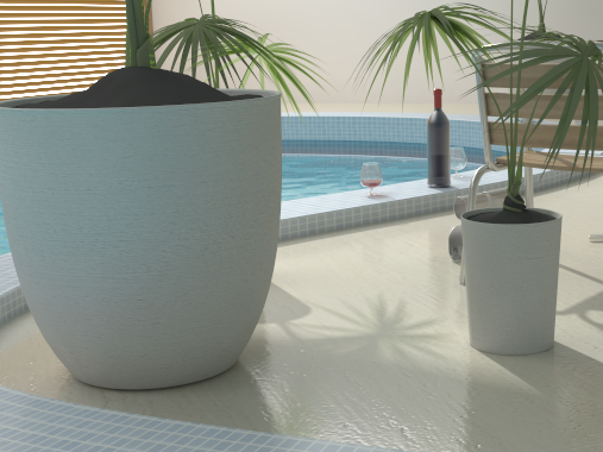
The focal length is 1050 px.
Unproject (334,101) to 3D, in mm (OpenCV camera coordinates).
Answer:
(363, -1349, 11415)

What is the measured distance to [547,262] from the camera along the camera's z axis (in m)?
2.49

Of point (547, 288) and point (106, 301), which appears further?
point (547, 288)

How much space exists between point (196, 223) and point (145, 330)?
260mm

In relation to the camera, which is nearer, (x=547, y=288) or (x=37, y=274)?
(x=37, y=274)

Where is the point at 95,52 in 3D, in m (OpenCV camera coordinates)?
(-2.29, -1.93, 11.85)

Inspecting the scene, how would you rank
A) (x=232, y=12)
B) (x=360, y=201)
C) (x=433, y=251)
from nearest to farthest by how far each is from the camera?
(x=433, y=251)
(x=360, y=201)
(x=232, y=12)

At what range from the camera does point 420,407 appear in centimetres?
221

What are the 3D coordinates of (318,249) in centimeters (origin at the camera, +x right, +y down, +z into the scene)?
(6, 8, 385)

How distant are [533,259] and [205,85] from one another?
867 millimetres

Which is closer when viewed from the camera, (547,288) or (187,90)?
(187,90)

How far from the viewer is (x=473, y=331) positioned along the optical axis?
8.49ft

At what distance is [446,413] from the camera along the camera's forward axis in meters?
2.17

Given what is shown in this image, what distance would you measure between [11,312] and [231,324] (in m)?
0.96

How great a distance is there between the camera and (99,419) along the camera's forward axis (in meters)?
2.00

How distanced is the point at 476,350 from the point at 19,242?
3.63ft

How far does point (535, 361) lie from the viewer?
2.48 m

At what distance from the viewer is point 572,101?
2116mm

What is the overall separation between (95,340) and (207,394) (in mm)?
272

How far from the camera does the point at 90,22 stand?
1178cm

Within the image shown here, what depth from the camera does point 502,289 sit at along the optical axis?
250 cm

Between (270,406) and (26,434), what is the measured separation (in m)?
0.54

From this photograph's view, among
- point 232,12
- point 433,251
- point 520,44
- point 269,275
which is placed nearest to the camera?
point 520,44
